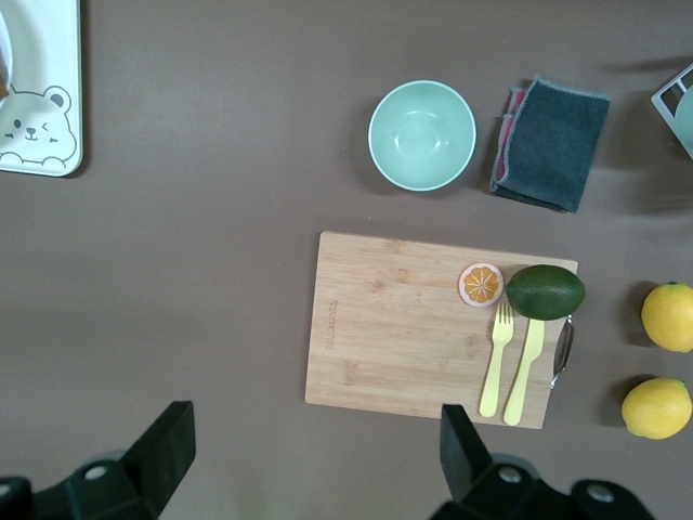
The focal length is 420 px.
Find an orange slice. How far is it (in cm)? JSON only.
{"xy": [480, 284], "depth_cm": 53.2}
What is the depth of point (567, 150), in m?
0.50
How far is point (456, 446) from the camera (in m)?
0.12
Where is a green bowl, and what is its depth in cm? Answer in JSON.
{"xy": [422, 132], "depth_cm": 50.5}
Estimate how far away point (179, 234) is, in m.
0.56
